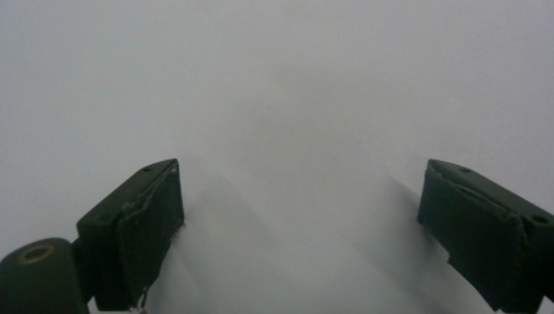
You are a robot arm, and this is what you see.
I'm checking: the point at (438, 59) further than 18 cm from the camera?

Nope.

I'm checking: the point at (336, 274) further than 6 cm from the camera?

Yep.

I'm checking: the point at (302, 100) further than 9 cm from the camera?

Yep.

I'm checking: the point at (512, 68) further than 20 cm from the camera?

Nope.

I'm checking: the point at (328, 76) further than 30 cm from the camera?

Nope.

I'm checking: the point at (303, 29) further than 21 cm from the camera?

Nope.

